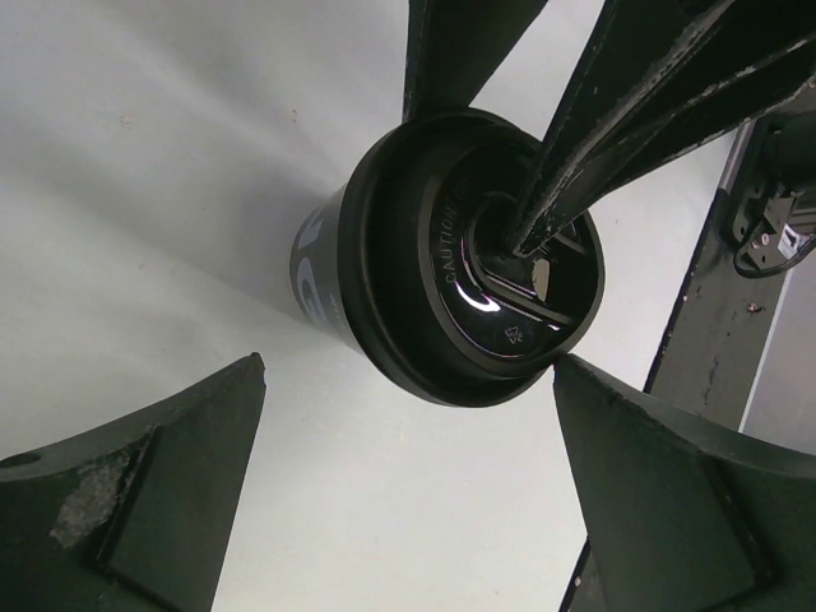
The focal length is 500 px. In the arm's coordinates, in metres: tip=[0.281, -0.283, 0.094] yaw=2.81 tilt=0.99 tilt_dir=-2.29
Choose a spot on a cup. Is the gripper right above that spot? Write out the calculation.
Cup: at (383, 293)
Where the gripper would land: (406, 369)
Offset right in the image ≈ -0.014 m
Offset up in the image ≈ 0.022 m
Image right, in the arm's axes = (cos(yaw), sin(yaw)) = (cos(2.81), sin(2.81)) = (-0.946, 0.326)
Image up, in the arm's axes = (-sin(yaw), cos(yaw)) = (-0.326, -0.946)
Move = offset right · image right + offset up · image up = -0.014 · (-0.946, 0.326) + 0.022 · (-0.326, -0.946) = (0.006, -0.025) m
Goal = tip + move = (0.281, -0.283) + (0.006, -0.025) = (0.287, -0.308) m
Distance to move = √(0.006² + (-0.025)²) = 0.026 m
Lined up (within 0.02 m)? 0.026 ≥ 0.02, so no
